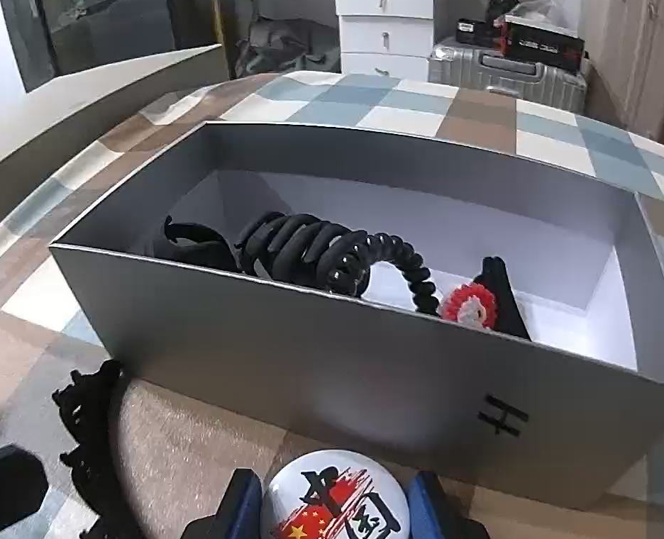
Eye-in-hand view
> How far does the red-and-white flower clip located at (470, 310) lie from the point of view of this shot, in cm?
14.3 centimetres.
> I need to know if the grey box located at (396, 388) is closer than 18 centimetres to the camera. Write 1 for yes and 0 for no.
1
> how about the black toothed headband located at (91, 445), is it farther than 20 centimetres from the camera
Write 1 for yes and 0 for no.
0
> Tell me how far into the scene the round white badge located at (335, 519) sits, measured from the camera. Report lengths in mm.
102 millimetres.
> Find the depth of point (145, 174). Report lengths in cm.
15.7 centimetres.
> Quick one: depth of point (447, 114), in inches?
14.6 inches.
